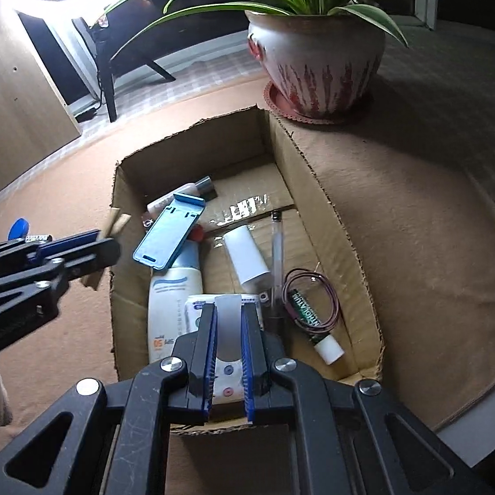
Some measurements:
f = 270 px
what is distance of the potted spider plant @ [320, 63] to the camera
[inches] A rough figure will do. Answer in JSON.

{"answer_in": 8}

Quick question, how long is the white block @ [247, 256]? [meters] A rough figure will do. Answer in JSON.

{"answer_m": 0.06}

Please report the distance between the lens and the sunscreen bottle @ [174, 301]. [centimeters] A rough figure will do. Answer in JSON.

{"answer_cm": 21}

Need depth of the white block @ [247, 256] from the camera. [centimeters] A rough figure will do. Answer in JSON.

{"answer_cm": 21}

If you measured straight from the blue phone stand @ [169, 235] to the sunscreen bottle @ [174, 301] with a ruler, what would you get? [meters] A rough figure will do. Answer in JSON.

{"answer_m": 0.06}

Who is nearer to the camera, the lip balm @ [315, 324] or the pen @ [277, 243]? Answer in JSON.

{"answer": "lip balm"}

